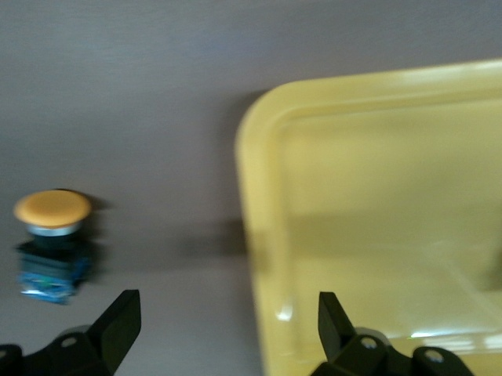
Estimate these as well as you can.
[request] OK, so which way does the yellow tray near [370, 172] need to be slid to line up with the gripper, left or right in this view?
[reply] left
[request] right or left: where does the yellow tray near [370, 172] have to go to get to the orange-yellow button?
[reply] left
